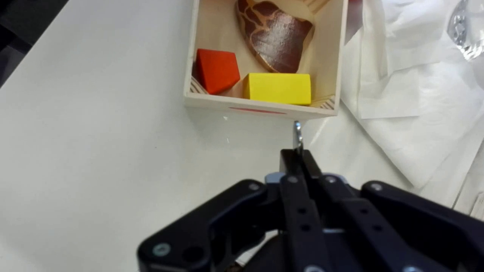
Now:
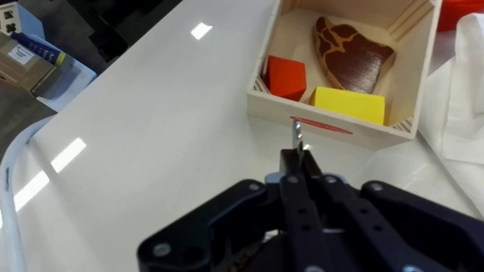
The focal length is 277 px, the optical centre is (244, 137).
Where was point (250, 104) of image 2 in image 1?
[188, 101]
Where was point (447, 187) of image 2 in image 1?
[364, 140]
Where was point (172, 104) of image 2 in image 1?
[102, 110]
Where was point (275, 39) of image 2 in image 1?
[198, 22]
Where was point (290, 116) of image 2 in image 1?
[229, 107]
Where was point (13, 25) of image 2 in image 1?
out of view
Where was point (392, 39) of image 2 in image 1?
[310, 10]
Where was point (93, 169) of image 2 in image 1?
[28, 196]
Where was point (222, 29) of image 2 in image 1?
[138, 16]
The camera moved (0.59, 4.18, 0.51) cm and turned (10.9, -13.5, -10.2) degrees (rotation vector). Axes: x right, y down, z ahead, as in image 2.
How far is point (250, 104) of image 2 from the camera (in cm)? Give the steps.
Same point in image 1: (188, 101)
Lens distortion: small
Without the rotation = (188, 101) rotated by (-10.9, 13.5, 10.2) degrees = (256, 151)
Shift in y = 151 − 104 = 47 px
Pixels from centre = 151 − 137 = 14 px
Depth = (focal length × move down − pixels from centre × move ahead) / shift = (277 × 4.18 − 14 × 0.51) / 47 = (1157.86 − 7.14) / 47 = 1150.72 / 47 = 24.5 cm
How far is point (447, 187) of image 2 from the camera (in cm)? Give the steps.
Same point in image 1: (364, 140)
Lens distortion: small
Without the rotation = (364, 140) rotated by (-10.9, 13.5, 10.2) degrees = (449, 230)
Shift in y = 230 − 187 = 43 px
Pixels from centre = 230 − 137 = 93 px
Depth = (focal length × move down − pixels from centre × move ahead) / shift = (277 × 4.18 − 93 × 0.51) / 43 = (1157.86 − 47.43) / 43 = 1110.43 / 43 = 25.8 cm
